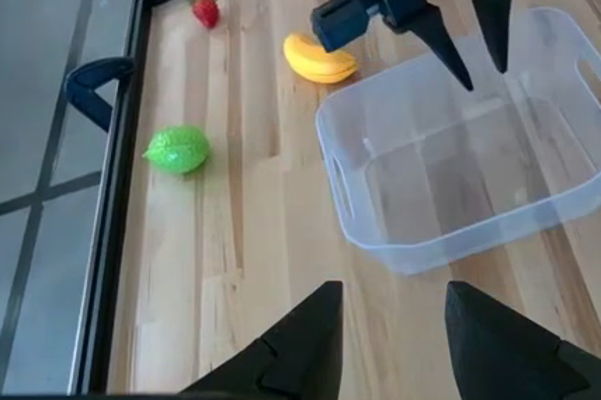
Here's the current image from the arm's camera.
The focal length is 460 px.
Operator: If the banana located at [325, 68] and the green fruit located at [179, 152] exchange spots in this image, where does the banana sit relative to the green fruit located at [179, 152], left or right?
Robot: Left.
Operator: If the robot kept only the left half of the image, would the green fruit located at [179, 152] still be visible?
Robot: Yes.
